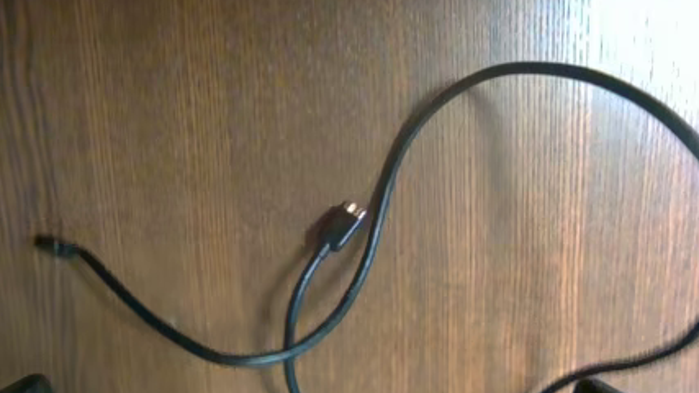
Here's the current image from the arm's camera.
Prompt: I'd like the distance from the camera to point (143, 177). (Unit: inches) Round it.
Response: 11 inches

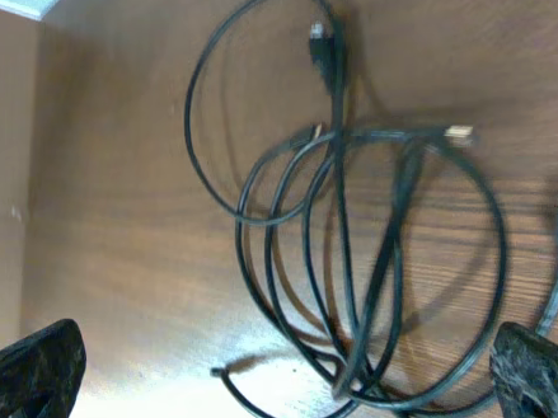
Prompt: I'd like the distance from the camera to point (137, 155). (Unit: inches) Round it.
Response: 21 inches

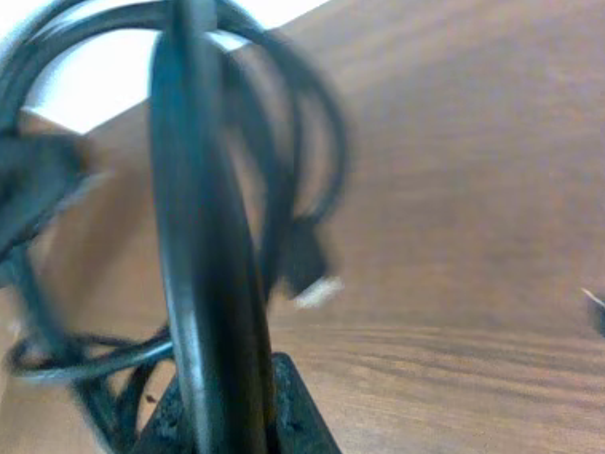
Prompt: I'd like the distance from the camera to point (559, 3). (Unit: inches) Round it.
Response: 16 inches

